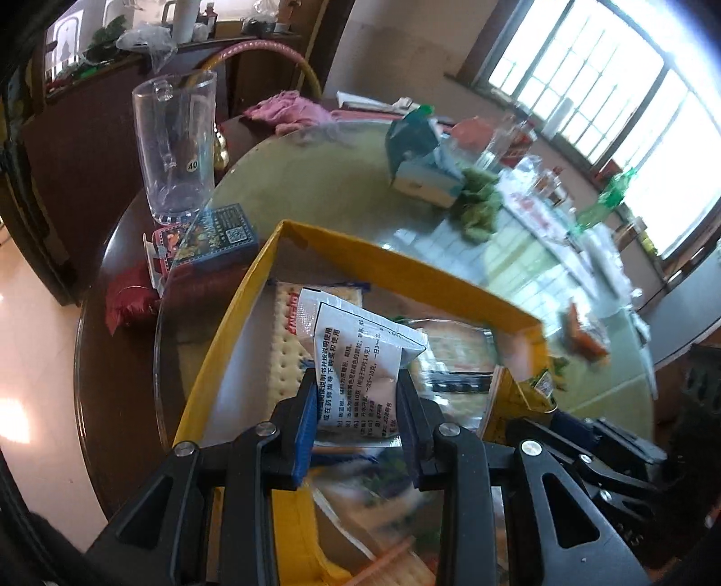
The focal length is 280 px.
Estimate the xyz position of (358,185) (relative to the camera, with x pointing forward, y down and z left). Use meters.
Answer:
(0.307, -0.140, -0.002)

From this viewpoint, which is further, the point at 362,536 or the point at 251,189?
the point at 251,189

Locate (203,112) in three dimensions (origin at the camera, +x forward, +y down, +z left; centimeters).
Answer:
(18.4, -18.0, 14.3)

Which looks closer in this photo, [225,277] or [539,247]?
[225,277]

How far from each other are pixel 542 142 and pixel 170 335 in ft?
5.636

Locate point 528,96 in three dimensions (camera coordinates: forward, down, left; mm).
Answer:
(1052, -1231, -1012)

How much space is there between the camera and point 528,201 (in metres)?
0.510

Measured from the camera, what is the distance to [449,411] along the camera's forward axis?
0.535ft

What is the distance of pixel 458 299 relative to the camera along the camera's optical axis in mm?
207

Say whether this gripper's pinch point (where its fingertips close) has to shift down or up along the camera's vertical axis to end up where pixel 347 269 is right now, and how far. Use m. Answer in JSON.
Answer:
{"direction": "up", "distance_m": 0.060}

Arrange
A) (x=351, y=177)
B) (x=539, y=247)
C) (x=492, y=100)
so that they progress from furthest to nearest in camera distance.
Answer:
(x=492, y=100)
(x=539, y=247)
(x=351, y=177)

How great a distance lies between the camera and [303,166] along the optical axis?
29.8 cm

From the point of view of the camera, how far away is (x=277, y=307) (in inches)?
6.54

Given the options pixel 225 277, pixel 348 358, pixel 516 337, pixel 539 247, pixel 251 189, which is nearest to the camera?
pixel 348 358

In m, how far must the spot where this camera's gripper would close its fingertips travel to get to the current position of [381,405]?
0.025

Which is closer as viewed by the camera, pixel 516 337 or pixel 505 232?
pixel 516 337

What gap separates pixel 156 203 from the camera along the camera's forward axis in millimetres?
218

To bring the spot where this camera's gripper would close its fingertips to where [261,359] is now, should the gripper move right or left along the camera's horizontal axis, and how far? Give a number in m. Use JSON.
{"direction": "left", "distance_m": 0.056}

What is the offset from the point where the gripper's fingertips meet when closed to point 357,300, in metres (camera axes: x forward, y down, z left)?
(0.051, -0.038, -0.001)

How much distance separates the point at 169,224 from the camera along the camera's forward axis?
227 mm

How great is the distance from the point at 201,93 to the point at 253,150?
12.8 centimetres

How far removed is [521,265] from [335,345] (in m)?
0.353

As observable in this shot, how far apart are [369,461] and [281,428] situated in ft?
0.243

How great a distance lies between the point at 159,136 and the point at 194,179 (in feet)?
0.214

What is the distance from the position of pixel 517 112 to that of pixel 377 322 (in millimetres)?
749

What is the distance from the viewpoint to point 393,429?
10.9 centimetres

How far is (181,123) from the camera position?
0.571ft
